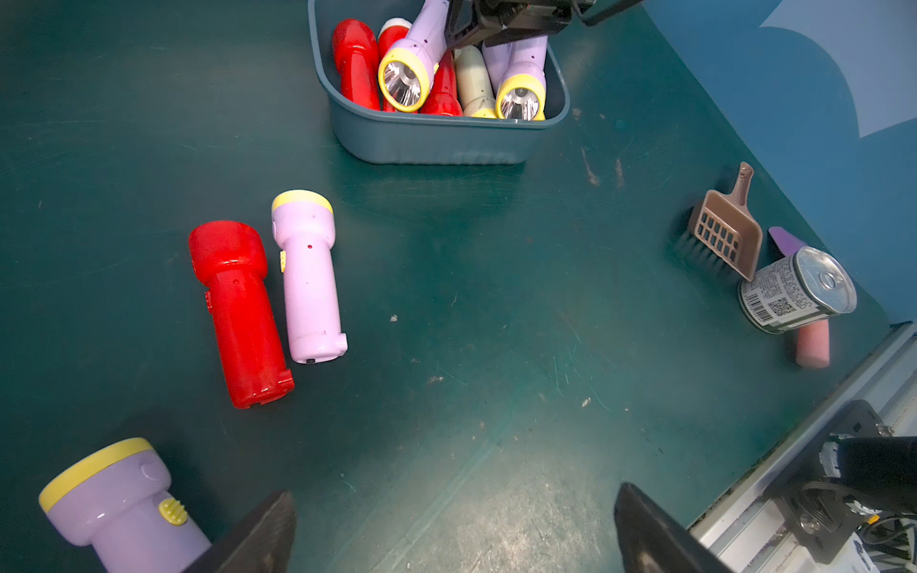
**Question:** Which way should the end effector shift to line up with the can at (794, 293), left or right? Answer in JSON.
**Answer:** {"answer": "right"}

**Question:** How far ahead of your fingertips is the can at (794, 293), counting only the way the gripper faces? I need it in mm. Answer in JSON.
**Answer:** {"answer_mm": 230}

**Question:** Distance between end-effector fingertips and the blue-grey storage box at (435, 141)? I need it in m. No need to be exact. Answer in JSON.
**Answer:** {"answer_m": 0.27}

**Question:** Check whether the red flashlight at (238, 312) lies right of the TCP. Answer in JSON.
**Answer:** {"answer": false}

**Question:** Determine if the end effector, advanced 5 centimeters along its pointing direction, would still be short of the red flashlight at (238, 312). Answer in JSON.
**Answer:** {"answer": true}

